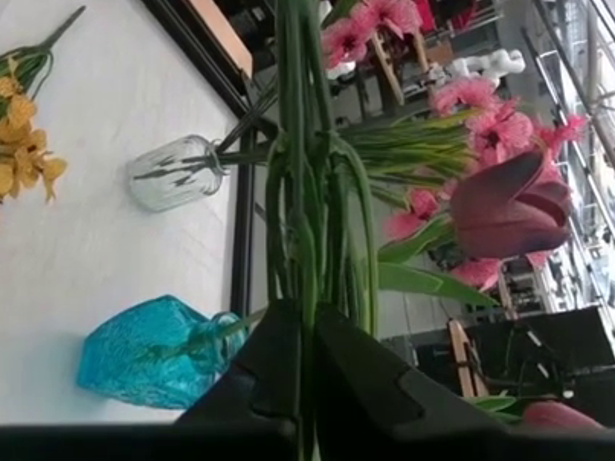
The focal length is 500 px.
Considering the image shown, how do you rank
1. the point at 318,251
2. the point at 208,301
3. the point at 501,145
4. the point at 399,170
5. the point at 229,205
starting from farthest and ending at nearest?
the point at 229,205, the point at 208,301, the point at 399,170, the point at 501,145, the point at 318,251

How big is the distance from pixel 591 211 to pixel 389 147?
4601 mm

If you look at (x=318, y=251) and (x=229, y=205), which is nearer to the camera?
(x=318, y=251)

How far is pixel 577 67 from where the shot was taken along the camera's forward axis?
4589mm

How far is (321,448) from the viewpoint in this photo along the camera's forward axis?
0.085 metres

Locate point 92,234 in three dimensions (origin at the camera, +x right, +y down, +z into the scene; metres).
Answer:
(-0.186, 0.003, 0.408)

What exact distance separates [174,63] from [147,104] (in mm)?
105

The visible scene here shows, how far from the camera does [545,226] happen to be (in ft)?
0.732

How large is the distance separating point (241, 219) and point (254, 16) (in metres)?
1.766

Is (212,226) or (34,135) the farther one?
(212,226)

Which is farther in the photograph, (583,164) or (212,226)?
(583,164)

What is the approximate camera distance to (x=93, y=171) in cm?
42.8

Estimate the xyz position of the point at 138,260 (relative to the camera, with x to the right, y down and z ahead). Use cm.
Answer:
(-16.2, 2.8, 45.4)

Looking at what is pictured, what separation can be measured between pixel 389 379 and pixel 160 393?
0.939 ft

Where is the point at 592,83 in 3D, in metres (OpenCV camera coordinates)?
(2.438, -1.271, 4.513)

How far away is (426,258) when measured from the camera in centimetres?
28.6

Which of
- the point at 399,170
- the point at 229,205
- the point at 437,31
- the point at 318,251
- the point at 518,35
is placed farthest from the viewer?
the point at 518,35

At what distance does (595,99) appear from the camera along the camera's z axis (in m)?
4.484

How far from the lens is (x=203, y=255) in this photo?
56.4cm

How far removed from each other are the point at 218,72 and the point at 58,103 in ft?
1.057

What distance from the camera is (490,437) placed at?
38 millimetres

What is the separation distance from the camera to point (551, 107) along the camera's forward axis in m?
4.668

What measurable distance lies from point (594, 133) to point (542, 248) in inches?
191.83
